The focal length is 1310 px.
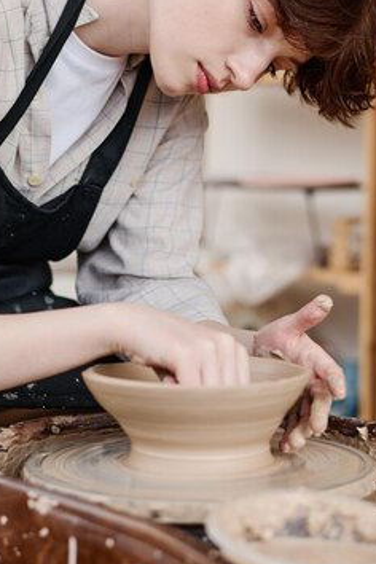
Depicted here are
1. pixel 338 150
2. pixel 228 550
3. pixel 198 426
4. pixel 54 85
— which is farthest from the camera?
pixel 338 150

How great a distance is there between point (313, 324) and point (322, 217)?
9.40 ft

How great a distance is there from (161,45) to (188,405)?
0.49 m

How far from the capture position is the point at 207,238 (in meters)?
4.53

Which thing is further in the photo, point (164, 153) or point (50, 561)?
point (164, 153)

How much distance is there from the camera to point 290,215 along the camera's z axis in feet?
14.6

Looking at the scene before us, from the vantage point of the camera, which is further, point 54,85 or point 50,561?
point 54,85

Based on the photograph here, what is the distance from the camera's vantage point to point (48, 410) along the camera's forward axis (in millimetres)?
1767

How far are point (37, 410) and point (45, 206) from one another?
27cm

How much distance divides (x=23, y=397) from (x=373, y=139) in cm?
216

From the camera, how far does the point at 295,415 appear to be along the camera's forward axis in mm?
1527

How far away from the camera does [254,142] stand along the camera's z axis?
4.48 m

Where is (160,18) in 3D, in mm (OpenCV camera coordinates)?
(-33, -316, 1553)

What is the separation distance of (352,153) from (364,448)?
2.84m

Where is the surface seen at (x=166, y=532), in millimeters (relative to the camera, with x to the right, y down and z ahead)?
(-17, 203, 1072)

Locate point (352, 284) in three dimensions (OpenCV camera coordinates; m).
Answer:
(0.47, 0.01, 3.74)

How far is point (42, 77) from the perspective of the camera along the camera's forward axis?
1.64 metres

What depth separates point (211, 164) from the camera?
460 centimetres

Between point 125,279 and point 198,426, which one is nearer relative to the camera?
point 198,426

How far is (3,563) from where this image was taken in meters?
1.24

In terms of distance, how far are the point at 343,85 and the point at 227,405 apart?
54 cm

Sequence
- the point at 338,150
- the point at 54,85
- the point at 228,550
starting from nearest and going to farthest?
the point at 228,550 → the point at 54,85 → the point at 338,150

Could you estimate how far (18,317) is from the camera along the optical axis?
4.62 ft
